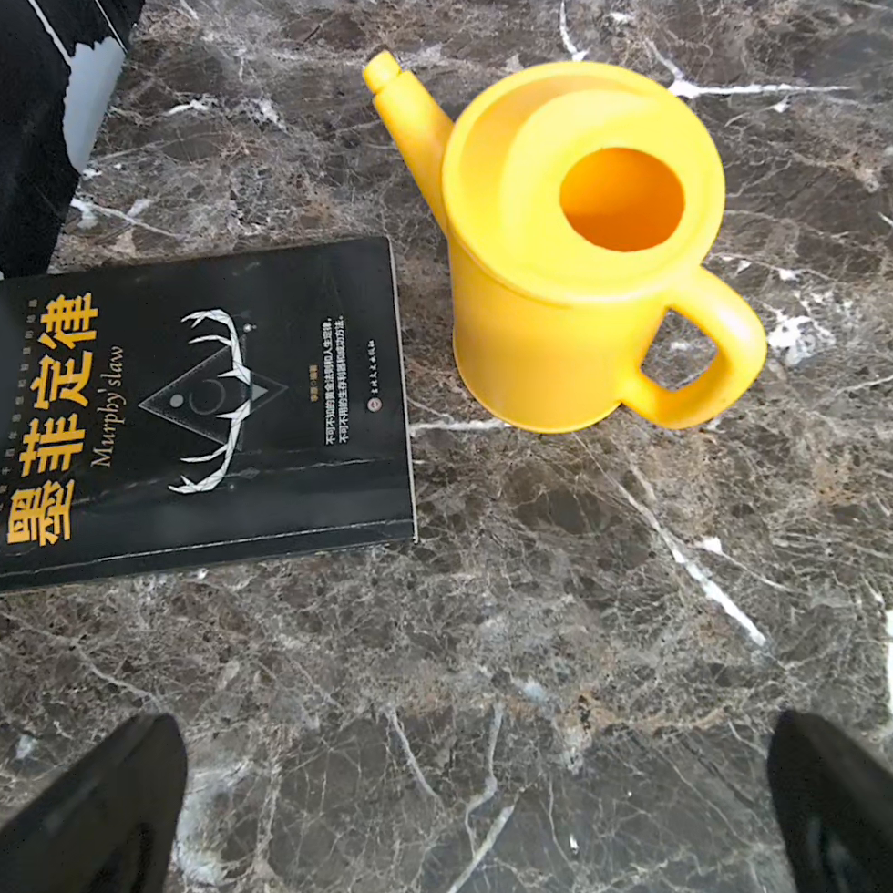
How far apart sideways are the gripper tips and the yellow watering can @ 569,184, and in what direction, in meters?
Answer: right: 0.033
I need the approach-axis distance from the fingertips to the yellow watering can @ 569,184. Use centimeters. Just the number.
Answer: 15.5
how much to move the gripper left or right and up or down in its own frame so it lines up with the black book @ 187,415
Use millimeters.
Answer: left: 133, down: 50
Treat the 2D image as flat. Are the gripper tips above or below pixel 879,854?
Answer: above
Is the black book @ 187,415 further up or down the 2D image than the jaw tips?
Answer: up
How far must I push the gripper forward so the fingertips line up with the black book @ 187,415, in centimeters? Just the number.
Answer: 18.8
